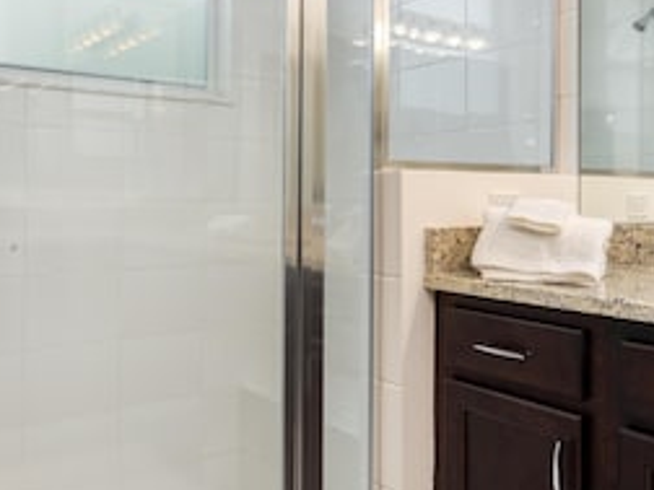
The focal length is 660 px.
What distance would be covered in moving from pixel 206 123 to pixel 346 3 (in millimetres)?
490

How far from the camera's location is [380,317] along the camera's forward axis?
4.99ft

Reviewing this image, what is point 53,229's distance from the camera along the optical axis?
1615 mm

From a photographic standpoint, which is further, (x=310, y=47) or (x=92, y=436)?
(x=92, y=436)

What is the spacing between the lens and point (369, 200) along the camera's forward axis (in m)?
1.54

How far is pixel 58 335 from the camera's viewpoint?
1693 millimetres

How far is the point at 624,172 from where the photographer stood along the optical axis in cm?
185

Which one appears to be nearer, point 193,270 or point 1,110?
point 1,110

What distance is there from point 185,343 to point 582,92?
1316mm

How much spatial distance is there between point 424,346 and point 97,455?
3.11 ft

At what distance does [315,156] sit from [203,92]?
18.4 inches

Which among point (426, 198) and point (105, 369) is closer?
point (426, 198)

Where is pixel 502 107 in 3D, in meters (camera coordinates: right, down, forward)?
(0.50, -0.41, 1.92)

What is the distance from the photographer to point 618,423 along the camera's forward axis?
47.4 inches

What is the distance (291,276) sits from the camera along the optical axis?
1531 millimetres

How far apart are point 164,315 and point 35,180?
504 mm

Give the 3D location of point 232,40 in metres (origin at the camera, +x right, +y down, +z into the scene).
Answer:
(-0.26, -0.57, 1.74)

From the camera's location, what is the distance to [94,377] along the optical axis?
70.5 inches

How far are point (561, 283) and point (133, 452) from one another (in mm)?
1214

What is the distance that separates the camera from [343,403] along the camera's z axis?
158 cm

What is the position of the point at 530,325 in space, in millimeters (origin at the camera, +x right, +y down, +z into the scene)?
(387, 147, 1312)
